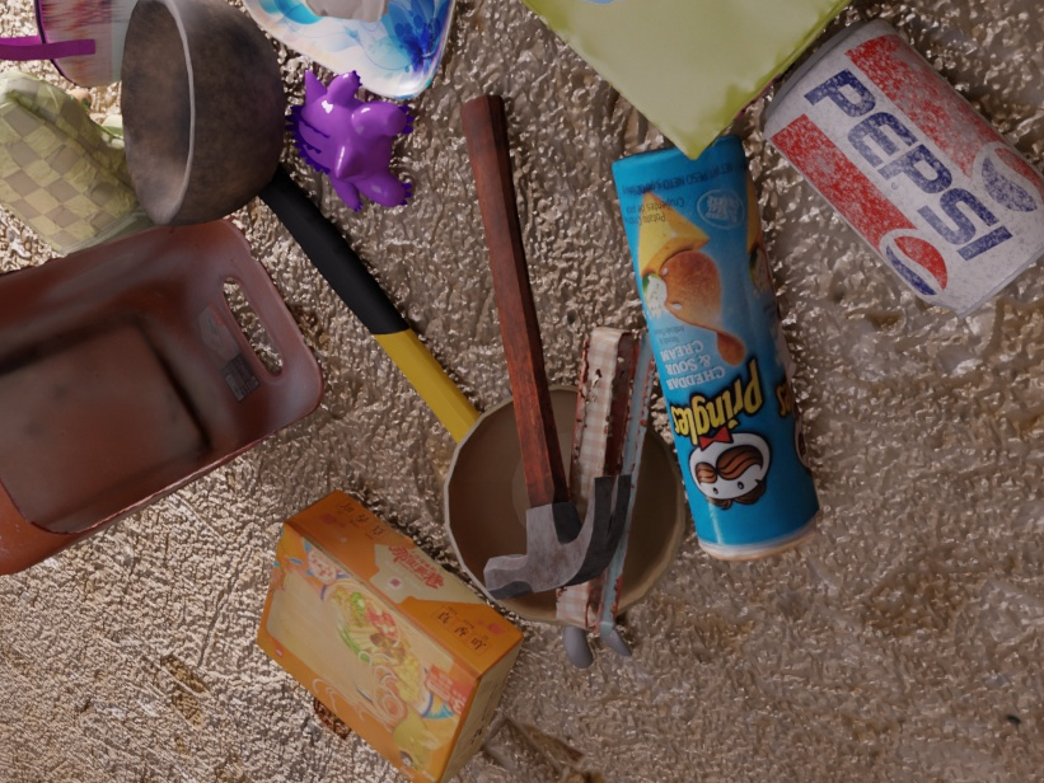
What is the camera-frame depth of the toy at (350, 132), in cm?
78.0
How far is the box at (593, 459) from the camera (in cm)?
69.6
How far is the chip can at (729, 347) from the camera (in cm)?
65.0
